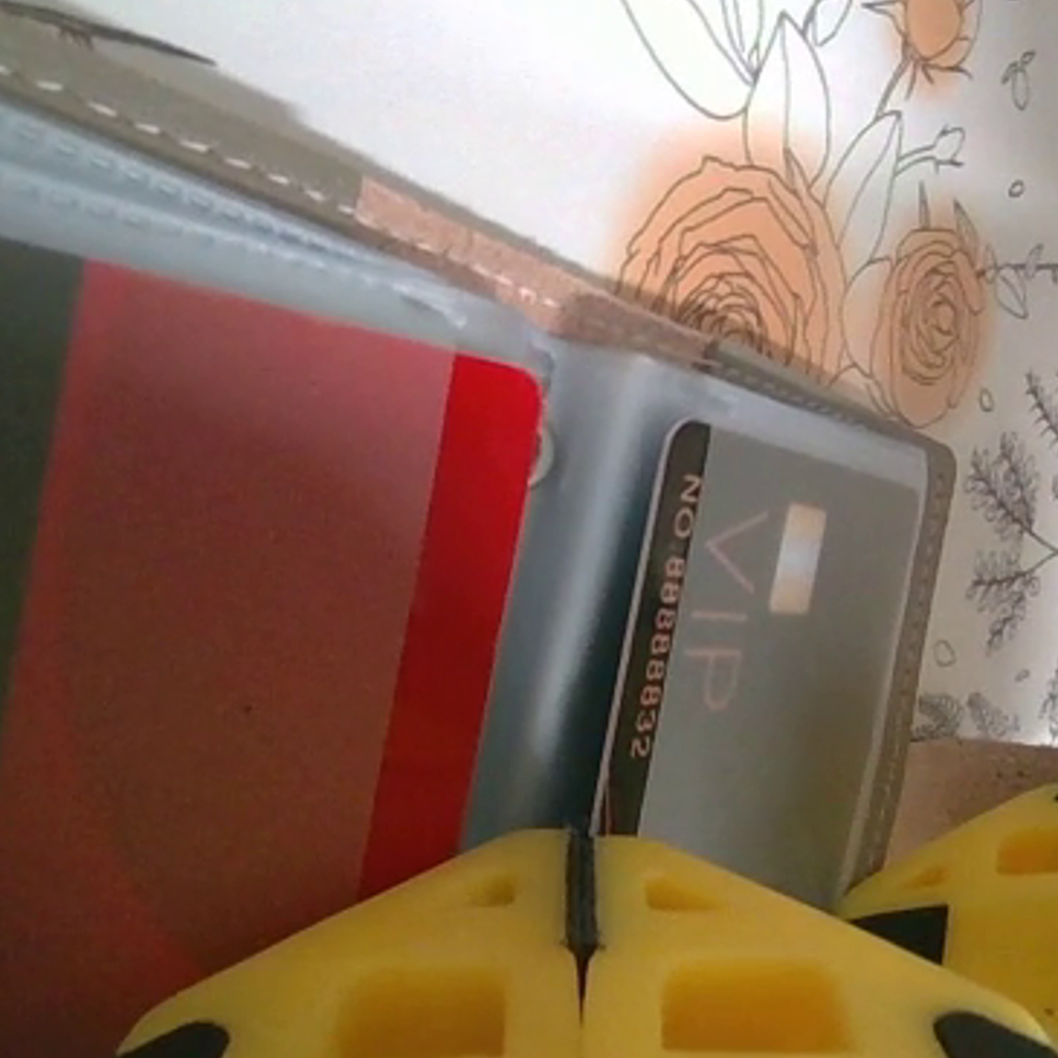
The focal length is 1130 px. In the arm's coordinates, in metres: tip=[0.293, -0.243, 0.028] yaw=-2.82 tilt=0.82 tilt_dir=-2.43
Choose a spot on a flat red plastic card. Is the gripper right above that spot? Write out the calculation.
Flat red plastic card: pixel (198, 650)
Spot straight below the gripper: (472, 838)
Gap right in the picture ≈ -0.030 m
Gap up in the picture ≈ 0.028 m
Picture right, in the arm's axes = (cos(yaw), sin(yaw)) = (cos(-2.82), sin(-2.82)) = (-0.949, -0.316)
Picture up, in the arm's axes = (-sin(yaw), cos(yaw)) = (0.316, -0.949)
Move = gap right * picture right + gap up * picture up = -0.030 * (-0.949, -0.316) + 0.028 * (0.316, -0.949) = (0.037, -0.017) m
Target = tip + move = (0.293, -0.243) + (0.037, -0.017) = (0.330, -0.260) m
Length of the move = sqrt(0.037^2 + (-0.017)^2) = 0.041 m
Lined up (within 0.02 m)? 0.041 >= 0.02, so no
